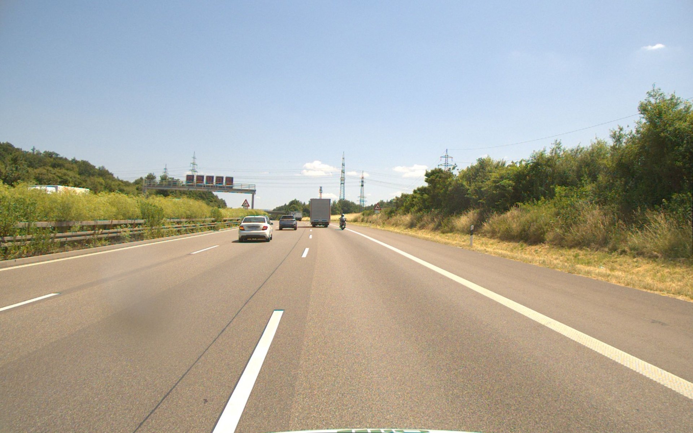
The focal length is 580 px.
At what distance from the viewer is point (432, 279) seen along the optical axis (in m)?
14.2

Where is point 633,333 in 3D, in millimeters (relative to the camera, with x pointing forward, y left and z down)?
(7766, -3754, 1538)

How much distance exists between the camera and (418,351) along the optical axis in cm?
664

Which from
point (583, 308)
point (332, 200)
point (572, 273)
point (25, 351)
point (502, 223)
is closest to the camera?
point (25, 351)

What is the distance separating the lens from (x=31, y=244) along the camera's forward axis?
19.0 m

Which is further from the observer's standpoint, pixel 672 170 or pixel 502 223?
pixel 502 223

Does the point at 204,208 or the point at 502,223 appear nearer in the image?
the point at 502,223

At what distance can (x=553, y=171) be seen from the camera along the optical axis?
119 ft

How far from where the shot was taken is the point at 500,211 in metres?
37.4

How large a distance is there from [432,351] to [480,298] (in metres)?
4.45

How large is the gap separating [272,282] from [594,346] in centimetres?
796

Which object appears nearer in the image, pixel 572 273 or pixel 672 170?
pixel 572 273

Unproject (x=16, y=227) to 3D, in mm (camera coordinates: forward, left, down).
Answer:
(18792, 10810, 432)

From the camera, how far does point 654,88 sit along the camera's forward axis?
23798 mm

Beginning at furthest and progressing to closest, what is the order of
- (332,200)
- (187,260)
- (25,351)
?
(332,200) → (187,260) → (25,351)

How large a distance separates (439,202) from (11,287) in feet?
171

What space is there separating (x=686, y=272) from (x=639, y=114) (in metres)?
10.7

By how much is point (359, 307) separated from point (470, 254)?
1442 cm

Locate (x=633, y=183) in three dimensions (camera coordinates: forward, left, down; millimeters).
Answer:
(25303, -12218, -1219)

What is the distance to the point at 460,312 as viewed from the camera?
30.4ft

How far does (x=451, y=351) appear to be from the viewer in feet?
21.9

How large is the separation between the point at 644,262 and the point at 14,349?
17.0 m

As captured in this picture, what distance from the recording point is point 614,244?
20709mm
